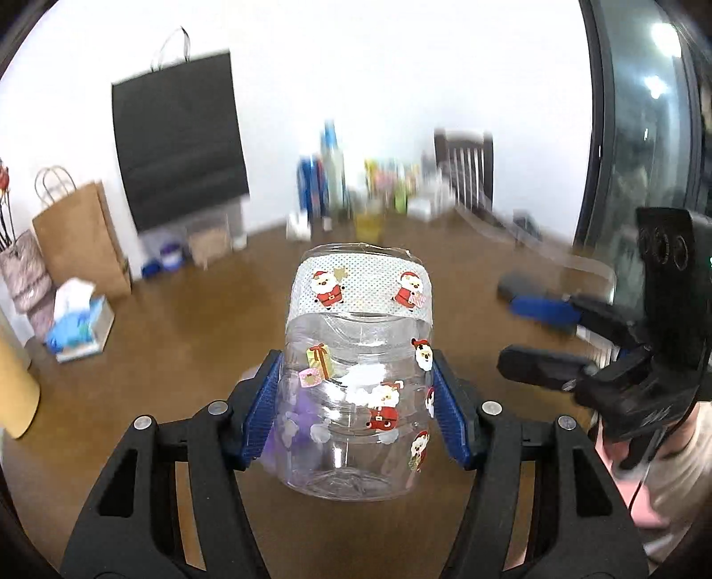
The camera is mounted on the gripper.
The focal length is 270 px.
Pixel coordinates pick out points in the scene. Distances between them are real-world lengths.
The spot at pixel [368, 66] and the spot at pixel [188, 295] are 0.808 m apart.
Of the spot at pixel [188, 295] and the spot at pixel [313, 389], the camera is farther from the spot at pixel [188, 295].
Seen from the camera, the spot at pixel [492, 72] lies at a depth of 0.930 m.
